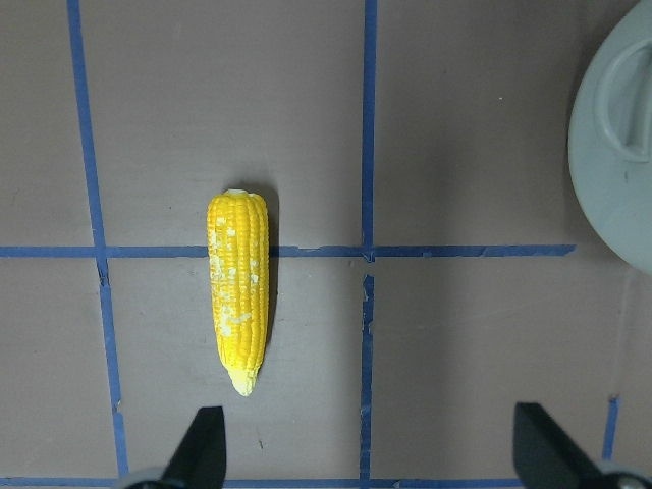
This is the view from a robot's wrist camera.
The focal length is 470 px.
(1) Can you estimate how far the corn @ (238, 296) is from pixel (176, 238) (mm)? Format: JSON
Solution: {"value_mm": 85}
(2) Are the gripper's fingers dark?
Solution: Yes, they're black.
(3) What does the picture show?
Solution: A yellow ear of corn lies on a grey surface marked with blue lines, with a pale round object at the right and dark gripper fingers at the bottom.
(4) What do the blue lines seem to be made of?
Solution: Blue adhesive tape
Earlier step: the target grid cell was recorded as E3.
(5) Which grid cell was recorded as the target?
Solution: The recorded target cell was E3.
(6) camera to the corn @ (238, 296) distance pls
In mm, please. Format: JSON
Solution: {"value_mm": 392}
